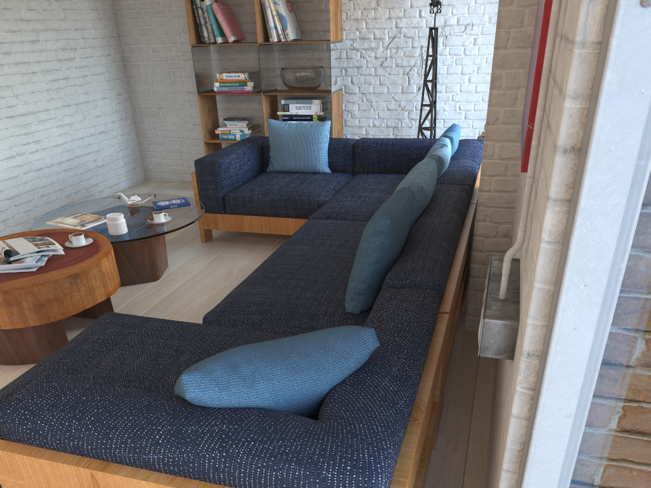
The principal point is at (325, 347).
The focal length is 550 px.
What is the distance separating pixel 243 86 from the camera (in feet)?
16.8

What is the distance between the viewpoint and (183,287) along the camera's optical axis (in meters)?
3.60

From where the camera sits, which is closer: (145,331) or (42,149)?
(145,331)

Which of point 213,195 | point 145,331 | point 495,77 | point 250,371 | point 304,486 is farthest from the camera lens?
point 213,195

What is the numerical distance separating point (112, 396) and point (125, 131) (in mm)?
5242

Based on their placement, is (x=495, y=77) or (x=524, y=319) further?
(x=495, y=77)

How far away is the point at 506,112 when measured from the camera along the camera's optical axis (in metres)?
2.43

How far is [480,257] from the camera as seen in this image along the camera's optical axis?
277 cm

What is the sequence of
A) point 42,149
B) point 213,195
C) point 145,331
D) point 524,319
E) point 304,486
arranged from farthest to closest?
point 42,149, point 213,195, point 145,331, point 304,486, point 524,319

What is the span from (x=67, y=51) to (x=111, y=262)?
10.5 ft

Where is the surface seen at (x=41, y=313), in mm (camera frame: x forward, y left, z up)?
(2630, 1347, 160)

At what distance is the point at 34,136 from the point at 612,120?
5095mm

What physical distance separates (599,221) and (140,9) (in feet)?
19.5

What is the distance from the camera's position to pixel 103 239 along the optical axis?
3.11 metres

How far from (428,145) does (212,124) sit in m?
2.38

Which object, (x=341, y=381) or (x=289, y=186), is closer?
(x=341, y=381)

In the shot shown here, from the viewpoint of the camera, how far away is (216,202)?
4.13 m

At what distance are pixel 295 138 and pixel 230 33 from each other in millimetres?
1413

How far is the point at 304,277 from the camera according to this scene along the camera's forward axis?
102 inches

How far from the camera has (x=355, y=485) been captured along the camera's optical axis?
115cm

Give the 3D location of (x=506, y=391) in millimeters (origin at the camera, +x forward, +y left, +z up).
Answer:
(1407, -459, -111)

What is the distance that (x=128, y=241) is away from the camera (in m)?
3.20

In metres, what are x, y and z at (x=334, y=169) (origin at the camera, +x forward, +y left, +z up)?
(4.55, -0.07, 1.46)
